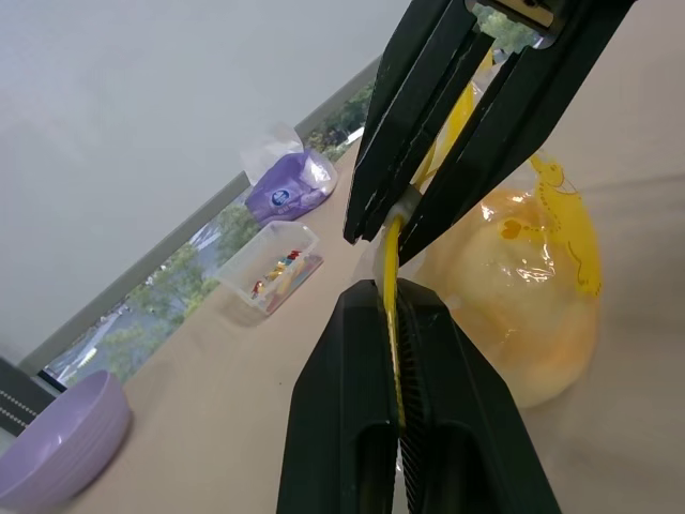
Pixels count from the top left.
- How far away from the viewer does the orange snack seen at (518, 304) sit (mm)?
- The depth is 136 mm.
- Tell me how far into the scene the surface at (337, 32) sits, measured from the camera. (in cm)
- The surface at (337, 32) sits about 83.1 cm away.
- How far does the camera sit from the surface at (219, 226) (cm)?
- Somewhere near 76.6 cm.
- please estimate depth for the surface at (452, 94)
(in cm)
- Maybe 9.0 cm.
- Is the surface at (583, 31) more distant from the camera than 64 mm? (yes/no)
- Yes
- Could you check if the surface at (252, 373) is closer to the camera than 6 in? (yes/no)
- No
